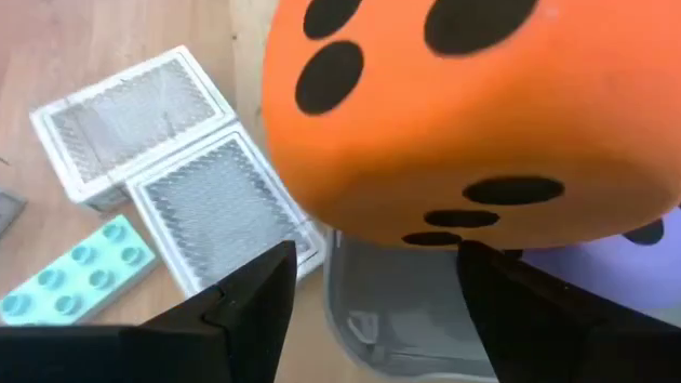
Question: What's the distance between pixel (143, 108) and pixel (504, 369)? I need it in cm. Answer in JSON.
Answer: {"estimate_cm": 21.4}

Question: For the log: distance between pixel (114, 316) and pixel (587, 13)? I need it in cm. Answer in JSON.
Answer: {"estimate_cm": 20.8}

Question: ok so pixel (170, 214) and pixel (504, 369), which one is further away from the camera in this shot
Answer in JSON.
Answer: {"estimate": "pixel (170, 214)"}

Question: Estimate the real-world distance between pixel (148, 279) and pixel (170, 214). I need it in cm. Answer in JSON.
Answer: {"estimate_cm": 3.8}

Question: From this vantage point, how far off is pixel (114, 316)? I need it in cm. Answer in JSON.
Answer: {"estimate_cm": 17.0}

